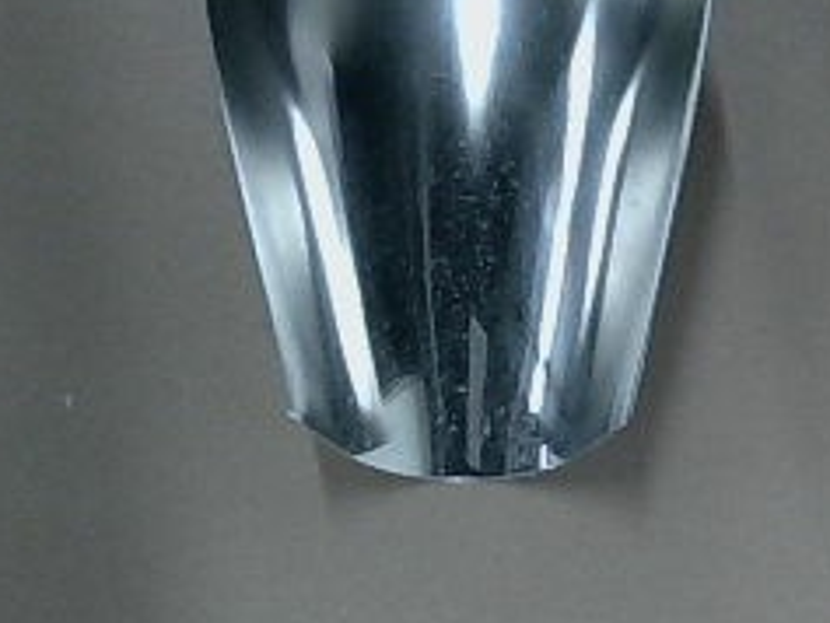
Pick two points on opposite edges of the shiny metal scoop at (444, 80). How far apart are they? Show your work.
True span ≈ 9.0 cm
Opposite edges: (222, 80), (695, 80)
Apparent span = 695 − 222 = 473 px
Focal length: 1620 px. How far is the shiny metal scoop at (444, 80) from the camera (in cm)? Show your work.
Distance from the camera = focal length × true span ÷ apparent span = 1620 × 9.0 ÷ 473 = 30.8 cm
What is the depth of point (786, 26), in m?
0.344
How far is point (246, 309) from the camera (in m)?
0.344
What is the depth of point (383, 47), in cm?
30.6
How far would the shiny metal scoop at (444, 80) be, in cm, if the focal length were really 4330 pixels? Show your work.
Distance from the camera = focal length × true span ÷ apparent span = 4330 × 9.0 ÷ 473 = 82.4 cm
